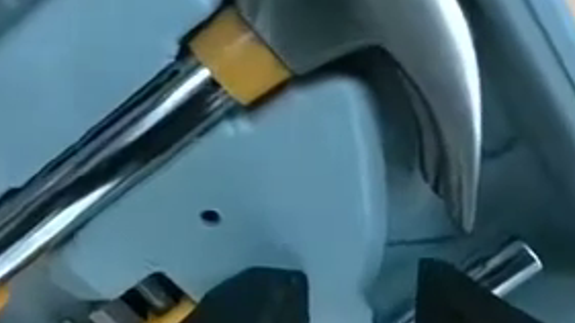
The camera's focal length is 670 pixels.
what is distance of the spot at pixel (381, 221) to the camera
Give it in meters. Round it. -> It's roughly 0.10 m from the lens.
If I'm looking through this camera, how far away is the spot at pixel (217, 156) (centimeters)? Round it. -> Depth: 10 cm.
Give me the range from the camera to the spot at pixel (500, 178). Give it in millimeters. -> Somewhere near 104 mm.
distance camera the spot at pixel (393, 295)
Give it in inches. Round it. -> Close to 4 in.
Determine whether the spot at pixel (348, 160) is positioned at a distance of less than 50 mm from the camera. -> No
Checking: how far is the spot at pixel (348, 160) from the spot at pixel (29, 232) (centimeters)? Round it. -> Approximately 5 cm.
